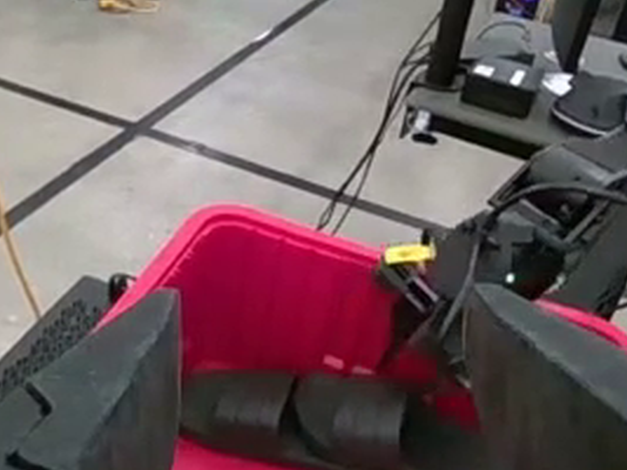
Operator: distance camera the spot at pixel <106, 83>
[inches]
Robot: 129.3 in
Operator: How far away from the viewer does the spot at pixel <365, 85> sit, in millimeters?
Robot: 3653 mm
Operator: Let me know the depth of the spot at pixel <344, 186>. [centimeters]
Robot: 275.6 cm
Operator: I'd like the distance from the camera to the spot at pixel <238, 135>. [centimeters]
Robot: 308.8 cm
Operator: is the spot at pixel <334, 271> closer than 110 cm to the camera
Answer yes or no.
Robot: yes
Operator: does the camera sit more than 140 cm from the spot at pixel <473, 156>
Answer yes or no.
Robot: yes
